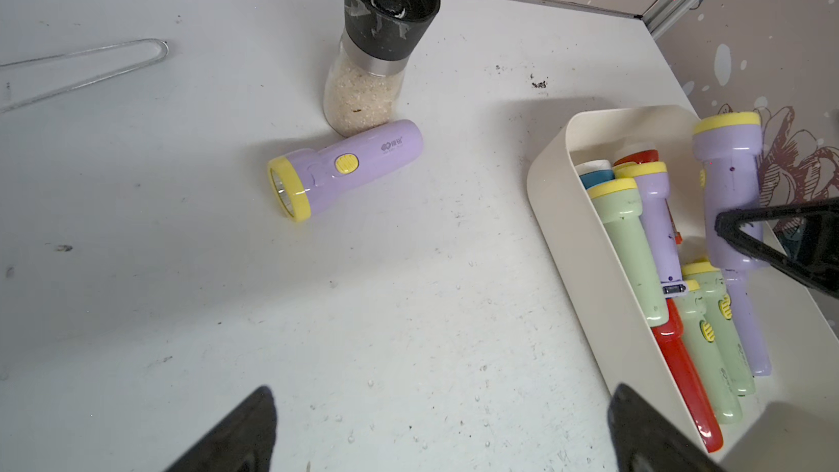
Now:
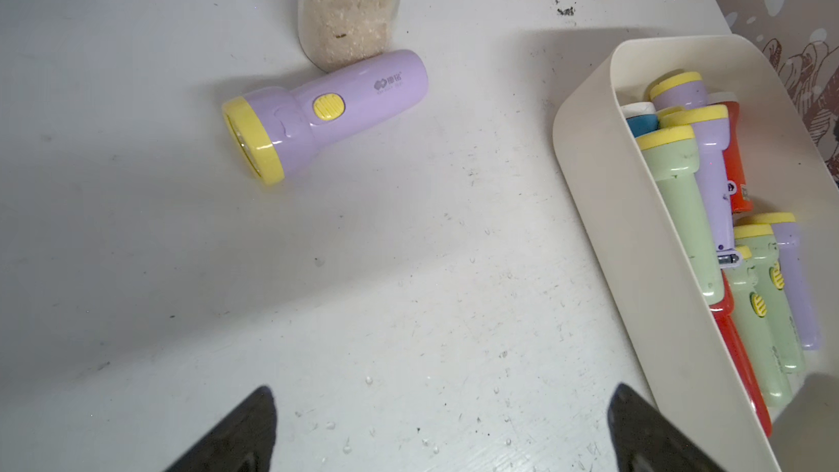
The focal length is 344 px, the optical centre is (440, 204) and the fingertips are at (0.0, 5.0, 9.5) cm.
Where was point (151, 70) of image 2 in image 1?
[214, 134]
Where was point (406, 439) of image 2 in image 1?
[400, 434]
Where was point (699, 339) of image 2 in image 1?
[646, 356]
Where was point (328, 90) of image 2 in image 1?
[346, 151]
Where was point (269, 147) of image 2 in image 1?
[303, 193]
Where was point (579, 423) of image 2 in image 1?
[550, 432]
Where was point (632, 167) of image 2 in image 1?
[585, 212]
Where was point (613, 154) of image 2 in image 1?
[570, 202]
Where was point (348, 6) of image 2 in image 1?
[363, 90]
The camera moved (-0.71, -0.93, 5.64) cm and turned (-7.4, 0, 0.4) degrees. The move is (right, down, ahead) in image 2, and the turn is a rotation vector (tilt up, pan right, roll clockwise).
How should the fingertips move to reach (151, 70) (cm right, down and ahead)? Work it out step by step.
Match in image 1: (214, 134)
Lens distortion: small
With the camera's turn undone = (214, 134) rotated by (7.4, 0, -0.4) degrees = (205, 88)
Shift in x = 205 - 151 = 54 px
Pixels from centre = 205 - 440 = -235 px
Depth = (focal length * move right - pixels from centre * move ahead) / shift = (344 * (-0.71) - (-235) * 5.64) / 54 = (-244.24 - (-1325.4)) / 54 = 1081.16 / 54 = 20.0 cm
Right of the camera ≈ -16.8 cm
Down from the camera ≈ -7.3 cm
Offset = (right, down, depth) - fingertips = (-16.8, -7.3, 20.0) - (0.0, 5.0, 9.5) = (-16.8, -12.3, 10.5) cm
Is that point where the fingertips would close? no
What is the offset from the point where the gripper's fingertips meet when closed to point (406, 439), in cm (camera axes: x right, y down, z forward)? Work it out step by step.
Match in image 1: (400, 434)
Lens distortion: small
With the camera's turn undone = (400, 434) rotated by (7.4, 0, -0.4) degrees = (404, 375)
Shift in y = 375 - 439 = -64 px
Pixels from centre = 375 - 204 = 171 px
Depth = (focal length * move down - pixels from centre * move ahead) / shift = (344 * (-0.93) - 171 * 5.64) / (-64) = (-319.92 - 964.44) / (-64) = -1284.36 / (-64) = 20.1 cm
Right of the camera ≈ -2.0 cm
Down from the camera ≈ 12.9 cm
Offset = (right, down, depth) - fingertips = (-2.0, 12.9, 20.1) - (0.0, 5.0, 9.5) = (-2.0, 7.9, 10.6) cm
Is that point where the fingertips would close? no
